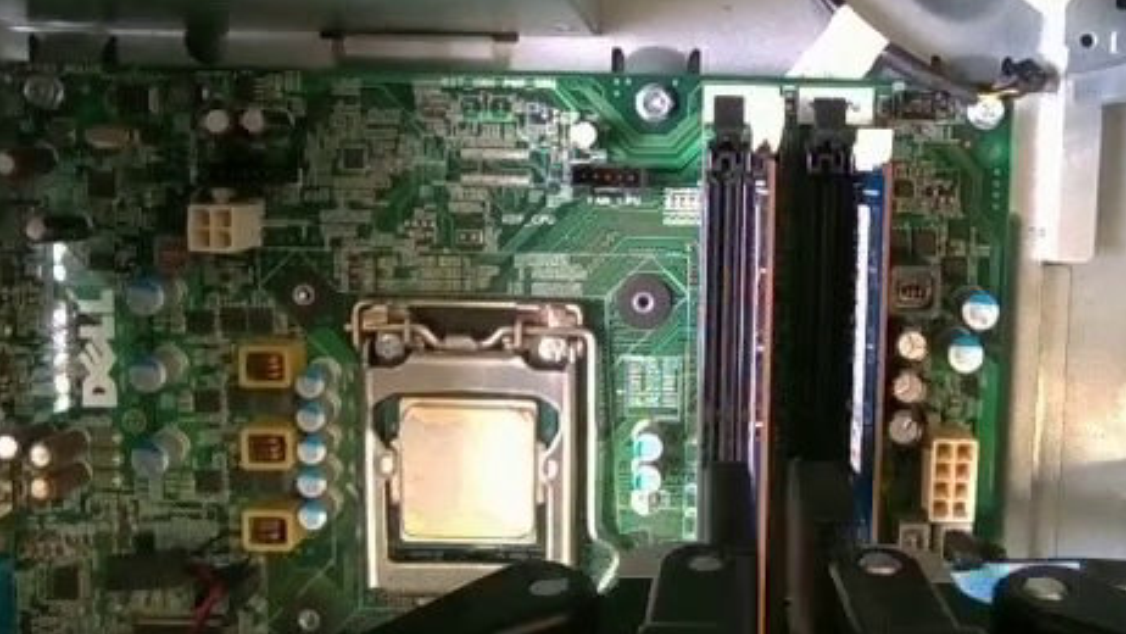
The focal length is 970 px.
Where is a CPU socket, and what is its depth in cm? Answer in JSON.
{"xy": [478, 384], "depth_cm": 21.0}
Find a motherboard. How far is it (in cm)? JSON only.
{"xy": [342, 342], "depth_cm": 21.2}
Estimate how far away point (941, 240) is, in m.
0.21
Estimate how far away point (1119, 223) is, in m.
0.23
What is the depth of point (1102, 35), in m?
0.21
